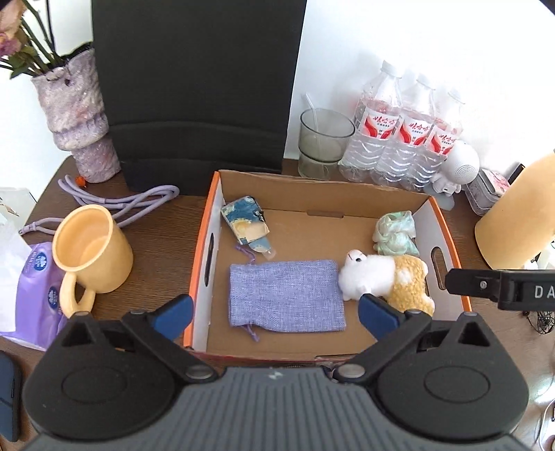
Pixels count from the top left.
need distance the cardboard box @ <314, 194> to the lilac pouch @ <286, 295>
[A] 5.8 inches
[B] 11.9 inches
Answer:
A
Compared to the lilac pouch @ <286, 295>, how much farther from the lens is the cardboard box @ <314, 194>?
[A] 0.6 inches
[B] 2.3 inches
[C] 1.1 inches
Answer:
B
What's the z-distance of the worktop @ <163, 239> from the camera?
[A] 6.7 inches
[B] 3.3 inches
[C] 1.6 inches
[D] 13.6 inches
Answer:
D
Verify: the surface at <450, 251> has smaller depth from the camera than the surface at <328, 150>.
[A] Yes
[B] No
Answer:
A
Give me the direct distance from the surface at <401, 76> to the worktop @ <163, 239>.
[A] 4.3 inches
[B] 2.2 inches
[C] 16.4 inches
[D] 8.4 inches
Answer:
C
